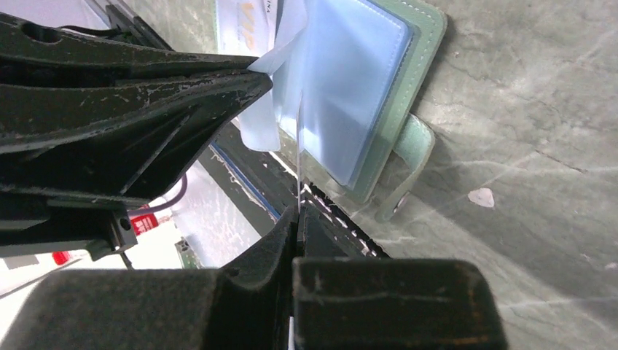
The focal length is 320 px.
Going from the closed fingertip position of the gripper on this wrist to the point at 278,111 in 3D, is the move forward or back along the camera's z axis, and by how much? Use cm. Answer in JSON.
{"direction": "forward", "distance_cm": 4.6}

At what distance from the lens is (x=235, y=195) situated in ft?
1.088

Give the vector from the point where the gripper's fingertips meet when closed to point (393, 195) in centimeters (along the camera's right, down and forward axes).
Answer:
(4.7, -0.7, 1.4)

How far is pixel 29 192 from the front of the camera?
94 millimetres

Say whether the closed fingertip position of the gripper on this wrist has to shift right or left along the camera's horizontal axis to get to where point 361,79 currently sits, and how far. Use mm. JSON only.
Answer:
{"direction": "right", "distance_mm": 26}

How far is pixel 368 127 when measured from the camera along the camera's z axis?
0.490 ft

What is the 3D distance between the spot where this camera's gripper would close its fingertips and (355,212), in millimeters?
56

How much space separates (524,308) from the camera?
0.433 feet

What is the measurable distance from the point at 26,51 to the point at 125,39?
345 millimetres

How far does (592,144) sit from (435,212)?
0.219ft

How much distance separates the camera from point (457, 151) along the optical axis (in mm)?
127

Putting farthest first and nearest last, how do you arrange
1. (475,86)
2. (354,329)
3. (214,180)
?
1. (214,180)
2. (475,86)
3. (354,329)

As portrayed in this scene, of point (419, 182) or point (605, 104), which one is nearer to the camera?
point (605, 104)

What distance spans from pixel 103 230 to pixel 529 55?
17.0 centimetres

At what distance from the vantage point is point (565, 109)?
95mm

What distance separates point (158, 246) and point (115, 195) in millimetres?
705

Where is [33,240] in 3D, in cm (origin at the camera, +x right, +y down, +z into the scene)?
(-9.5, 2.3, 10.5)

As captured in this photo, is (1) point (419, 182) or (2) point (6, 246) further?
(1) point (419, 182)

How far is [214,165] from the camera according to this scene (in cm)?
34.6

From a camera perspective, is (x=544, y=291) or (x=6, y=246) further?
(x=544, y=291)

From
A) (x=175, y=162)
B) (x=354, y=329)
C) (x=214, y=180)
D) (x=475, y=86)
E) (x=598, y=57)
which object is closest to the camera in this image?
(x=354, y=329)

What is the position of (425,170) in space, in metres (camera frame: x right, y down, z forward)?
(0.050, -0.001, 0.143)

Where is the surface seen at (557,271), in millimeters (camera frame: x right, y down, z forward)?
(90, 36, 116)

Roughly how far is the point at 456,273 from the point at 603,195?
0.097 metres

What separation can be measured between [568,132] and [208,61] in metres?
0.127

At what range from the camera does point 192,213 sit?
0.556 m

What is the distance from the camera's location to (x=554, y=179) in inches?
4.12
